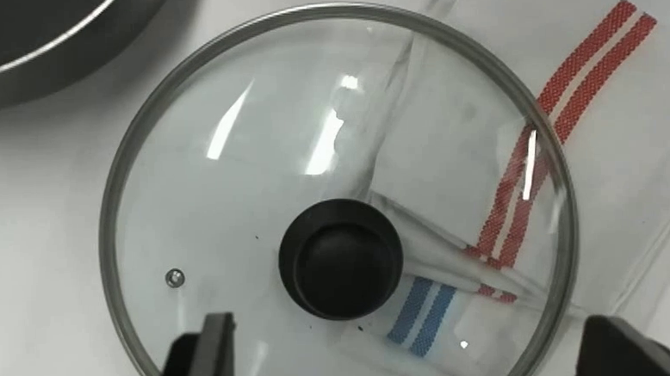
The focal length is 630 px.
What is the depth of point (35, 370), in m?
0.36
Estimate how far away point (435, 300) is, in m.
0.35
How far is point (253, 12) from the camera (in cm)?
34.6
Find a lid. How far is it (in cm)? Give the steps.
Location: (263, 228)
Opposite edges: (127, 133), (561, 314)
Span in pixels = sqrt((561 - 127)^2 + (314 - 133)^2) = 470 px
True span ≈ 25.1 cm
Depth = focal length * true span / span in pixels = 630 * 25.1 / 470 = 33.6 cm
